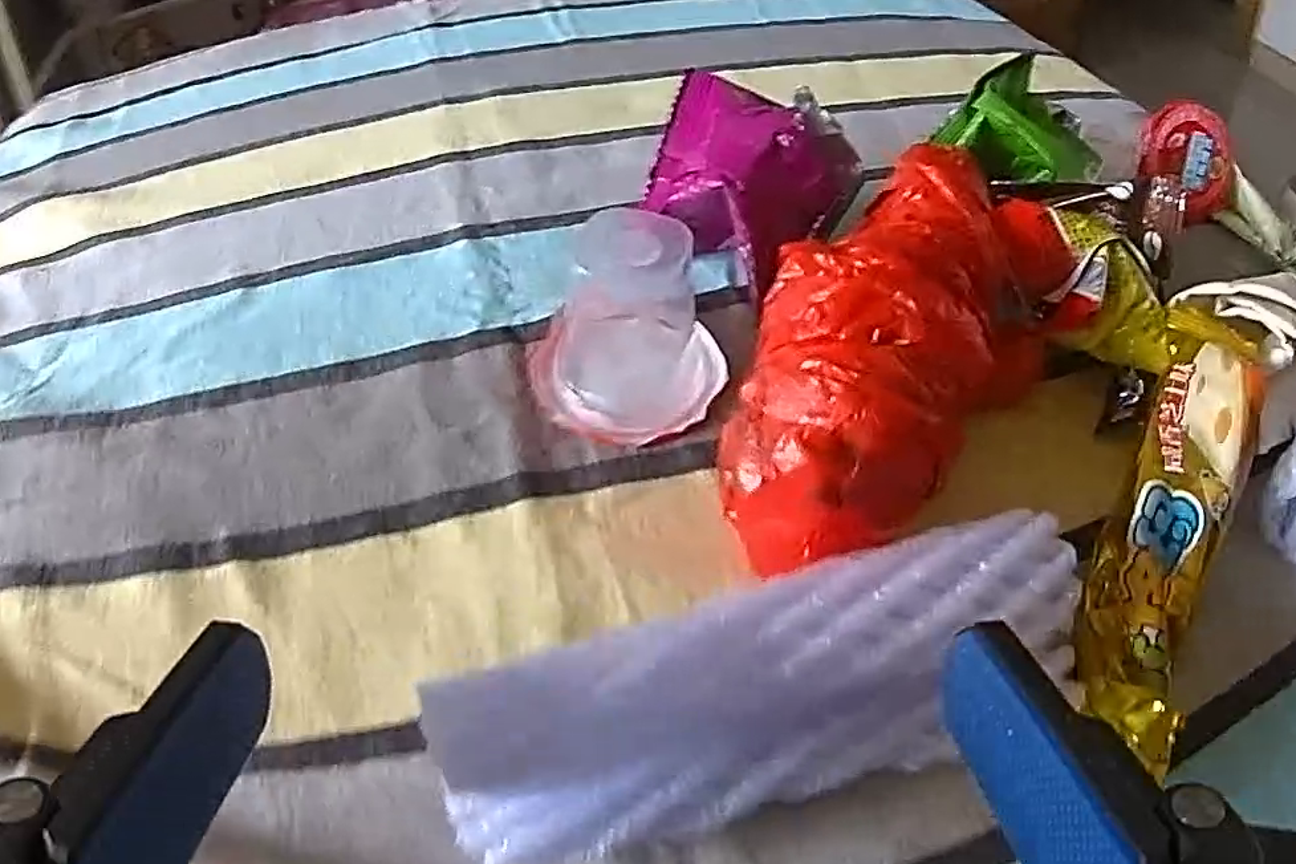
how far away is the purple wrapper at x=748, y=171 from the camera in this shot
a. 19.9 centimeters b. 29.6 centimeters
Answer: a
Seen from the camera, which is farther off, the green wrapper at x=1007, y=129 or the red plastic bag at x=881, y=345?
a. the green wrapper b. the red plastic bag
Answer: a
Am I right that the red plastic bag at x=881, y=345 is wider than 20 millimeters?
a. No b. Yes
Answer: b
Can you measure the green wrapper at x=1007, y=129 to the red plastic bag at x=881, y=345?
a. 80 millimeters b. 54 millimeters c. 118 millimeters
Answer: c
